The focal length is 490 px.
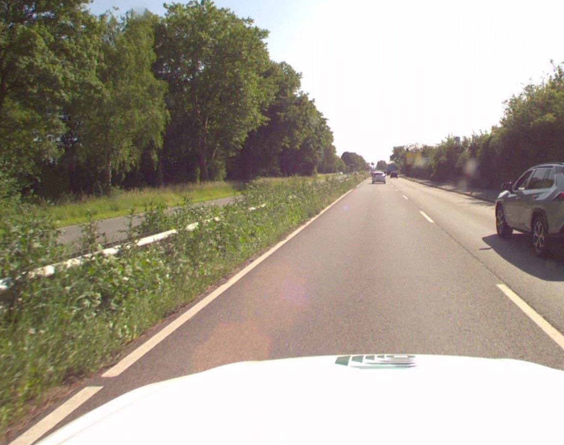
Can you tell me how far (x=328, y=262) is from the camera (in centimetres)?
837

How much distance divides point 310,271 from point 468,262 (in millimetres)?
2586

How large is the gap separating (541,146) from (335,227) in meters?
16.0

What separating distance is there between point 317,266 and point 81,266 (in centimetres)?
365

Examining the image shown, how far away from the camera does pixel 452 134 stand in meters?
52.1

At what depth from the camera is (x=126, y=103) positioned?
1188 inches

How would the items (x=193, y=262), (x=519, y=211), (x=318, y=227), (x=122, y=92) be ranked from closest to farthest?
(x=193, y=262) < (x=519, y=211) < (x=318, y=227) < (x=122, y=92)

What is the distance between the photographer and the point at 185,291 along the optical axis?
6.25m

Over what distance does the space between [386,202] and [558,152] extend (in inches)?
329

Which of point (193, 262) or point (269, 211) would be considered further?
point (269, 211)

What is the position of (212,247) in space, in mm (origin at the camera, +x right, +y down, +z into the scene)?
(-987, 354, 7969)

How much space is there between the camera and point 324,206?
20084mm

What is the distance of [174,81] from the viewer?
4213cm

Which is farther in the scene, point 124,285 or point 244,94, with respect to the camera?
point 244,94

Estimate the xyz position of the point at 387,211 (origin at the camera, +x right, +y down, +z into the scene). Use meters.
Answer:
(4.00, -0.38, 17.88)

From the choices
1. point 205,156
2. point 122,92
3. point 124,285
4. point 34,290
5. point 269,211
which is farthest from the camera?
point 205,156

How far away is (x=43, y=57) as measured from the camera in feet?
67.1

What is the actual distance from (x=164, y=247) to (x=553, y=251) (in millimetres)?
5849

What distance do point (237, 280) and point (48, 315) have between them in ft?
9.57

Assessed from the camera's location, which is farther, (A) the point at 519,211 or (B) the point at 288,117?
(B) the point at 288,117

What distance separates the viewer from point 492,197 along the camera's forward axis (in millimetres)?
23928

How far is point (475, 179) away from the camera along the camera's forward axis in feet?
128

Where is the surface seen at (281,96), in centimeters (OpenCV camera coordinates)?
(23, -1447, 5675)
